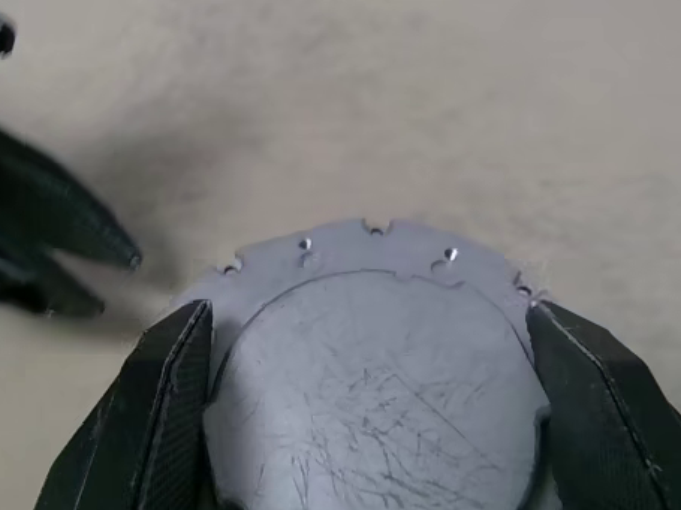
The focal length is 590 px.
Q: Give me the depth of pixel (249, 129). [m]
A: roughly 0.235 metres
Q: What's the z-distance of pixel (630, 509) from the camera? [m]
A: roughly 0.069 metres
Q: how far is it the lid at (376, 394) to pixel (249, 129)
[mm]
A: roughly 162 millimetres
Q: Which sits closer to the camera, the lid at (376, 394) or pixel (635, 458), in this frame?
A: pixel (635, 458)
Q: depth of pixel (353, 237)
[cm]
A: roughly 12.1 centimetres
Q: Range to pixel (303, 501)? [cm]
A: roughly 8.5 centimetres
